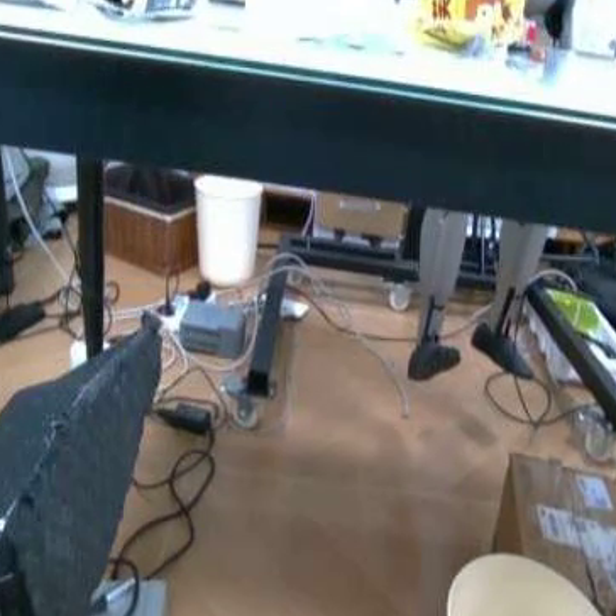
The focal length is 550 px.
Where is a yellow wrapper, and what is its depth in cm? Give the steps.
Pixel: (469, 2)
Edge pixels: (418, 5), (523, 5)
Size in pixels = 523 − 418 = 105 px
Actual size ≈ 8.7 cm
Depth = focal length × actual size ÷ size in pixels = 550 × 8.7 ÷ 105 = 45.6 cm
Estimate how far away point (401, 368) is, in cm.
176.8
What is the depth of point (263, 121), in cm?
26.8
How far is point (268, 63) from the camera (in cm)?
25.7
